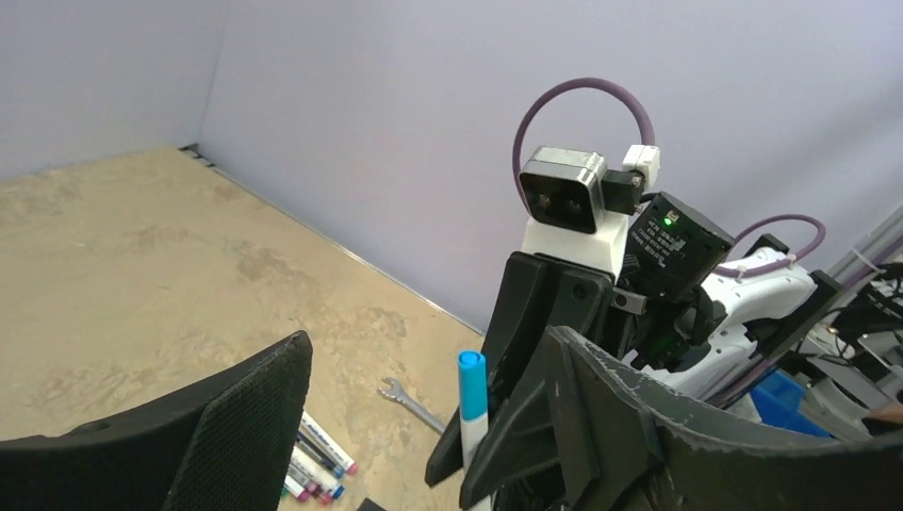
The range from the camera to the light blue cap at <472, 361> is 0.19 meters.
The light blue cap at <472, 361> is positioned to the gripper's right.
